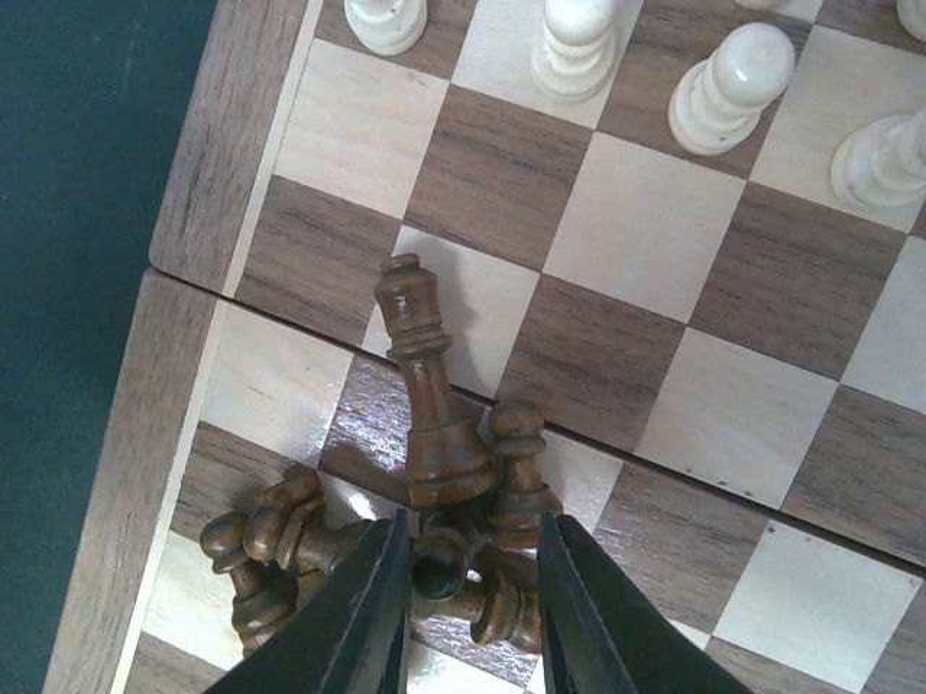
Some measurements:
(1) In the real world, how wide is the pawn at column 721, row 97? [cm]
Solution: Around 1.2 centimetres.
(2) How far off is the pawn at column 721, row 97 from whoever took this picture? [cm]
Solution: Around 8.8 centimetres.
